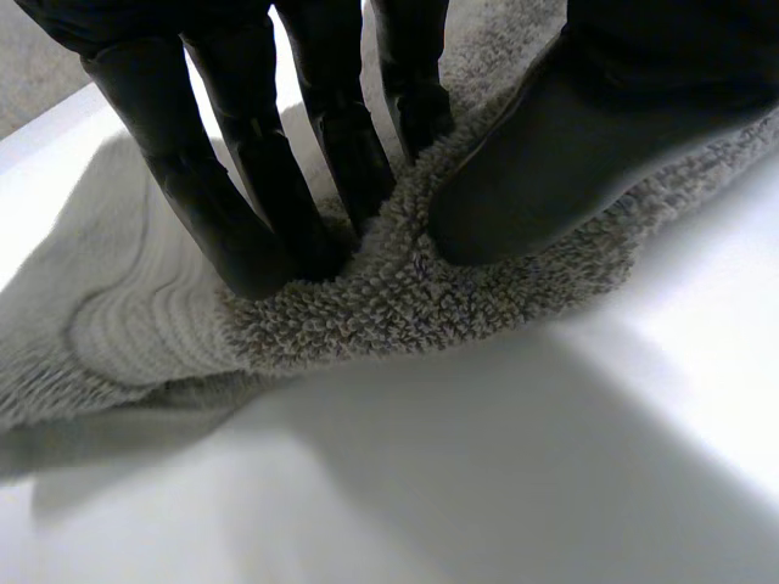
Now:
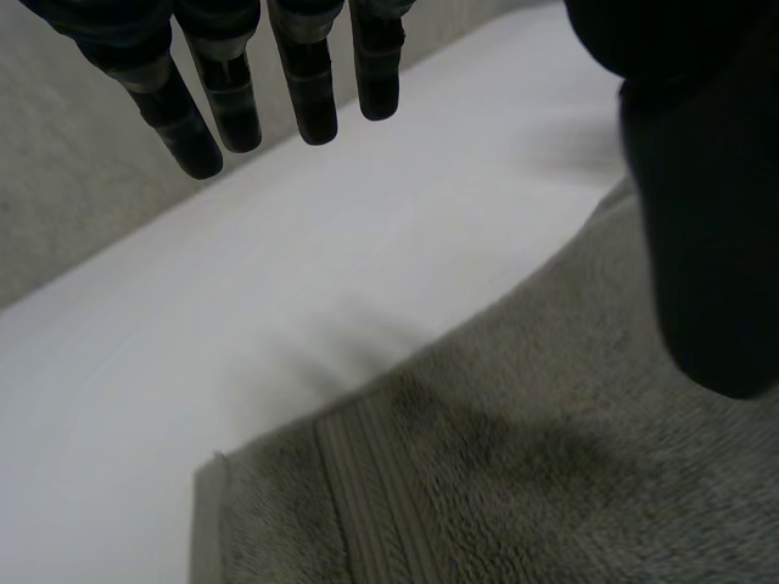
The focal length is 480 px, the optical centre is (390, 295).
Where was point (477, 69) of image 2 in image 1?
out of view
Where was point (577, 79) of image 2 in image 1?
out of view
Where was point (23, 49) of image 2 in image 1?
out of view
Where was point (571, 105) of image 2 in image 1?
out of view
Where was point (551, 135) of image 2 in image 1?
out of view
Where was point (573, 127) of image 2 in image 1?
out of view
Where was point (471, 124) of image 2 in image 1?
out of view
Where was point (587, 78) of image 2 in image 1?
out of view
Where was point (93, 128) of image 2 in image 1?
out of view
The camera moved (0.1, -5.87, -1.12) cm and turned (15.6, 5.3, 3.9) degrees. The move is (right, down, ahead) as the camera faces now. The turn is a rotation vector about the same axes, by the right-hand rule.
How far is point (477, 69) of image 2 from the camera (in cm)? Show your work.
Same point in image 1: out of view, so can't triangulate
Depth by eye ≈ 63.6 cm
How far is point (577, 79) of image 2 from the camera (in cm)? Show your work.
Same point in image 1: out of view, so can't triangulate
Depth by eye ≈ 47.6 cm
